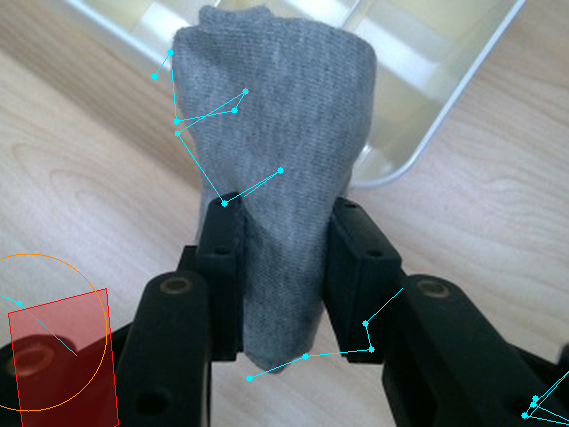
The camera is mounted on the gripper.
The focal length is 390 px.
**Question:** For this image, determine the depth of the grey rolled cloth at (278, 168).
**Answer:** 8.8 centimetres.

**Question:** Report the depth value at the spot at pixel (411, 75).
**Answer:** 23.8 centimetres.

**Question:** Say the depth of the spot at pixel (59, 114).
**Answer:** 22.7 centimetres.

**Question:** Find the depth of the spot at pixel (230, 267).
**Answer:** 7.4 centimetres.

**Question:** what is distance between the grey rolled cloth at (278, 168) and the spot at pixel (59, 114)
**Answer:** 20.3 centimetres.

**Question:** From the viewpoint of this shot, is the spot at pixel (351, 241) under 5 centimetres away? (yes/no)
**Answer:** No.

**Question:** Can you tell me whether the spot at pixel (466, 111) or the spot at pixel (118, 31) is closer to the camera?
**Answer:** The spot at pixel (118, 31).

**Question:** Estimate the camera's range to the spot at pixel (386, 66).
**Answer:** 23.7 centimetres.

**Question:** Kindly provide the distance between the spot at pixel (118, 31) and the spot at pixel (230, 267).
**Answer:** 13.1 centimetres.

